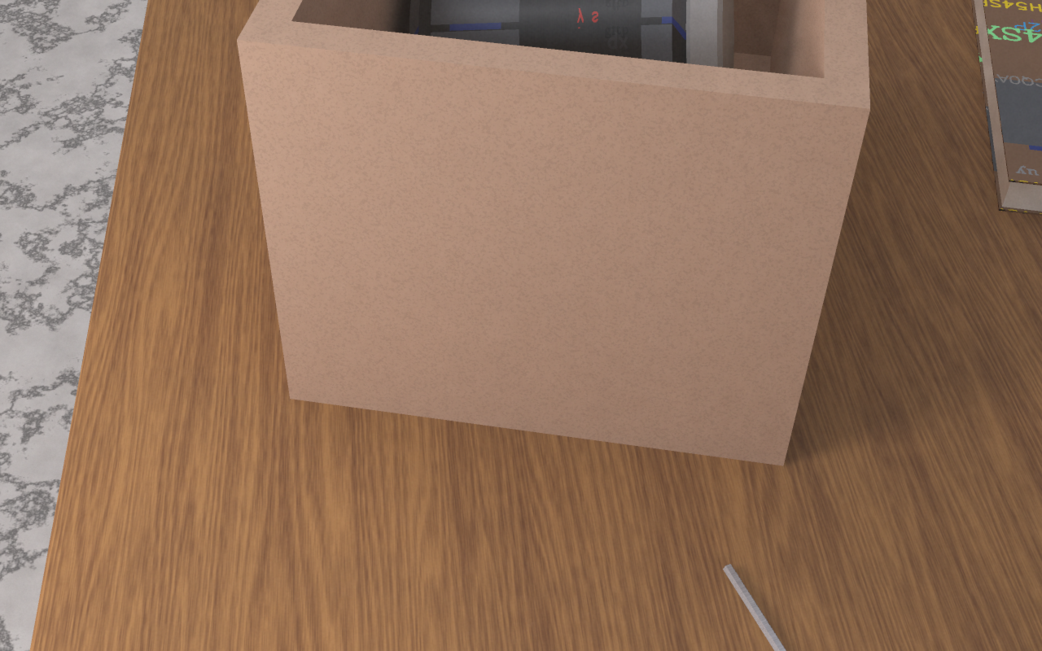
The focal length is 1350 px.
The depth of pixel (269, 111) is 45.0 cm.
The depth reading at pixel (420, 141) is 44.8 cm.
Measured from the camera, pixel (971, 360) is 57.4 cm away.
